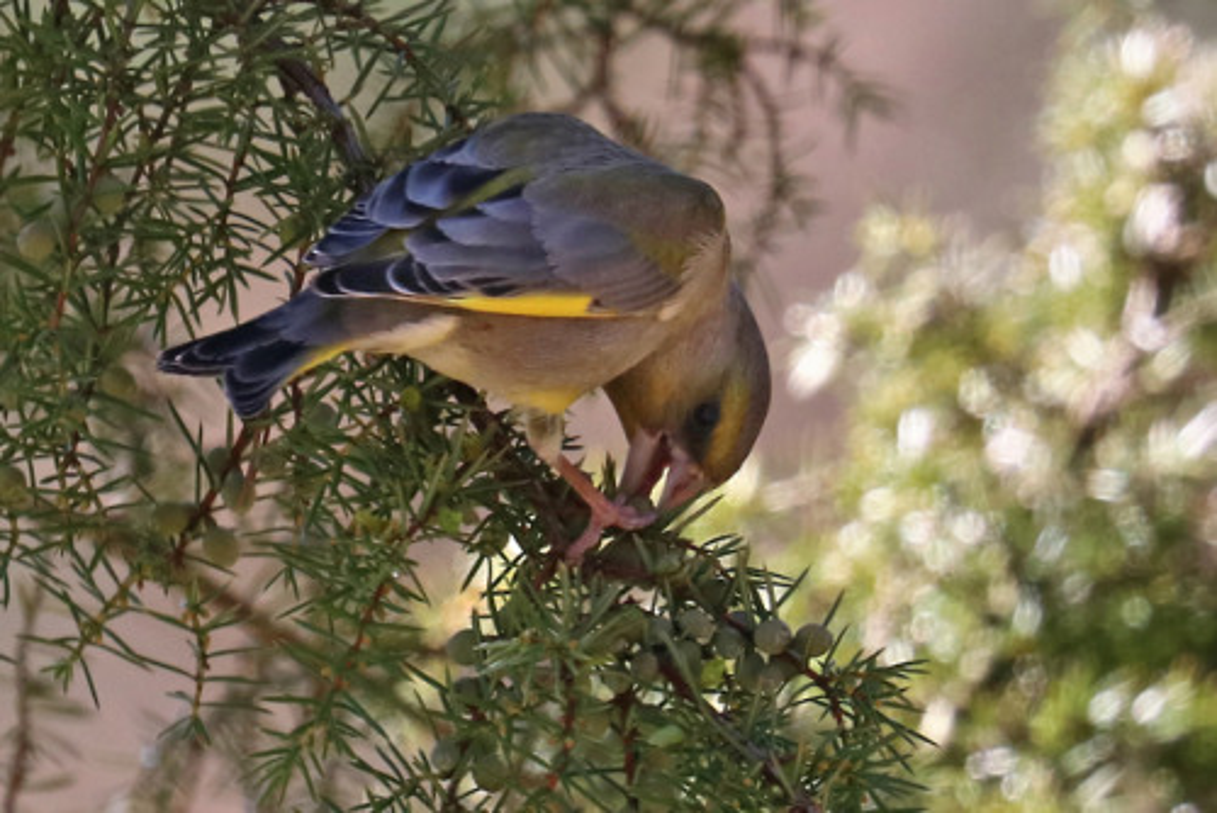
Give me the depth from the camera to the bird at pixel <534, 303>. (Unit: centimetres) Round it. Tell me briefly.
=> About 52 cm.
